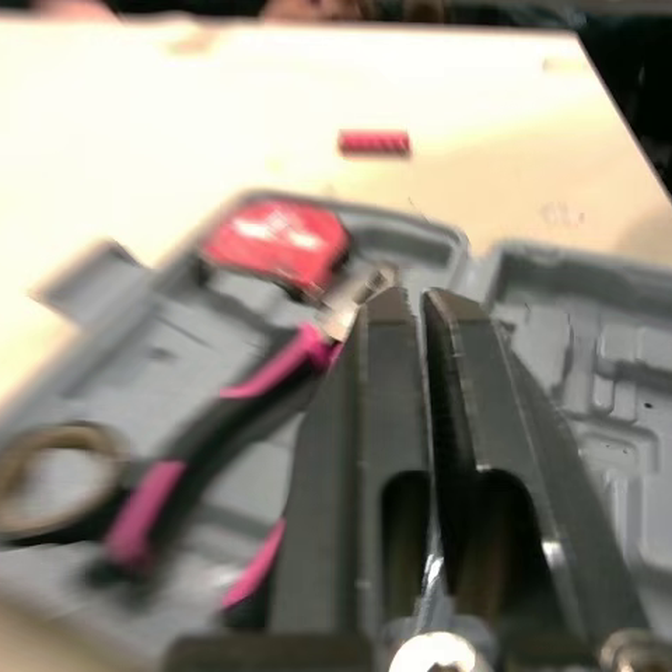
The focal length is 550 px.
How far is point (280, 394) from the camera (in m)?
0.189
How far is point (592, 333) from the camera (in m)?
0.221
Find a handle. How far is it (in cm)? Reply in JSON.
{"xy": [301, 350], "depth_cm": 19.5}
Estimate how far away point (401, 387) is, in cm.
6.7
